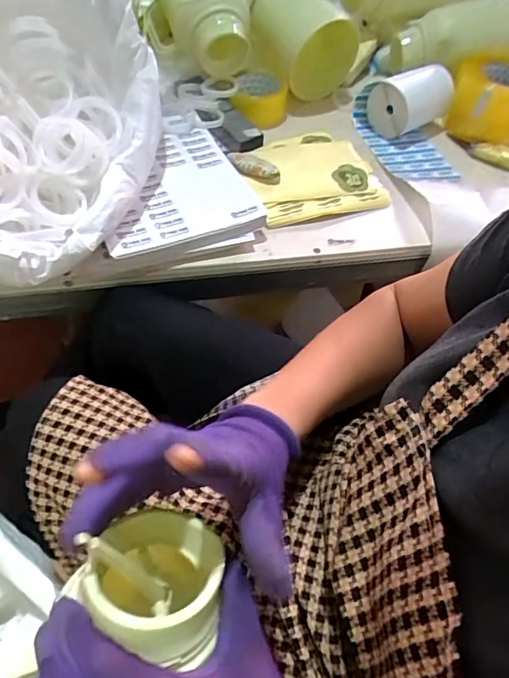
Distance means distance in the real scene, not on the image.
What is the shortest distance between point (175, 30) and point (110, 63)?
0.716 ft

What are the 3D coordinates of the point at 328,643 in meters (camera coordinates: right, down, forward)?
(0.053, 0.218, 0.340)

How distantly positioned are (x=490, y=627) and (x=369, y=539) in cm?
10.3

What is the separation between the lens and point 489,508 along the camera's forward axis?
24.3cm

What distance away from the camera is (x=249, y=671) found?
0.273m

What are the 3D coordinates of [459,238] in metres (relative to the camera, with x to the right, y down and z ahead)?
(0.277, -0.137, 0.644)

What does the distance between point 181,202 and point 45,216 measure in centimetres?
17.6

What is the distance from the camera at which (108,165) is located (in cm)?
56.3

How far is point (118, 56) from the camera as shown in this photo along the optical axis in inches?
23.14

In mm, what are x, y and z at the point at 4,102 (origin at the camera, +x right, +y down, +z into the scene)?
(-261, -247, 497)

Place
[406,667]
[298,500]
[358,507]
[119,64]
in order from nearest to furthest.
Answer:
1. [406,667]
2. [358,507]
3. [298,500]
4. [119,64]

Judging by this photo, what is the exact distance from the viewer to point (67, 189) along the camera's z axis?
53.8 cm

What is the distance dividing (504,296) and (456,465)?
0.374 ft

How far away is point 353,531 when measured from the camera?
12.63 inches

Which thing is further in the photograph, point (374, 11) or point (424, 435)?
point (374, 11)

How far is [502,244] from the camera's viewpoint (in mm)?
333

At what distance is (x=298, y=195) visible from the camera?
2.167ft

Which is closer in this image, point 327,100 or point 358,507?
point 358,507

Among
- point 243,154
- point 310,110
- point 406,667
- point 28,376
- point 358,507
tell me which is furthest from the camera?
point 28,376

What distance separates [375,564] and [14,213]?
1.478 feet

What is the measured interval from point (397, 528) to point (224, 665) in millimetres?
126

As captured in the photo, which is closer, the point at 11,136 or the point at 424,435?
the point at 424,435

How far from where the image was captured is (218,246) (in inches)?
23.72
